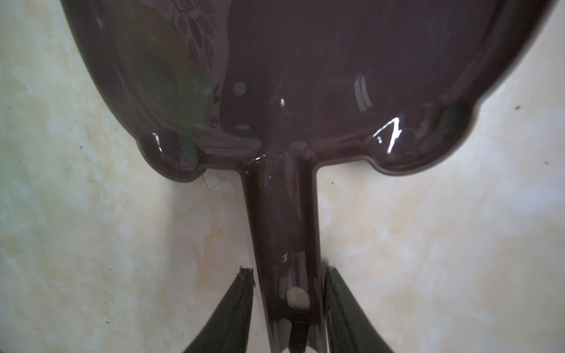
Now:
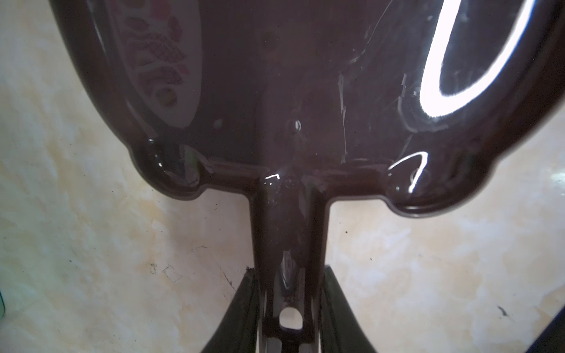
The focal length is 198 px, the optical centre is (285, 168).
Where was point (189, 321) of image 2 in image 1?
[215, 256]
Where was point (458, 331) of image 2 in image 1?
out of view
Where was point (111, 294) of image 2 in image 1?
[122, 203]
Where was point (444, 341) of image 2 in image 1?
out of view
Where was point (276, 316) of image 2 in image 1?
on the gripper
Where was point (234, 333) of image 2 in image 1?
on the gripper
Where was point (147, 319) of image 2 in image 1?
[159, 248]
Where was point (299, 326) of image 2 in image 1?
on the gripper
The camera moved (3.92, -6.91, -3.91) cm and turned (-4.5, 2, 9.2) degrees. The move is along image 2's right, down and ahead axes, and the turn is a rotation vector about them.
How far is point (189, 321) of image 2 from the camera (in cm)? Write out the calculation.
In image 1: (215, 256)
Lens distortion: small, but non-square pixels can throw off triangulation
Estimated depth ≈ 15.8 cm
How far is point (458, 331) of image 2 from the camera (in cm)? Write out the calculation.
In image 1: out of view, so can't triangulate
Estimated depth ≈ 11.9 cm
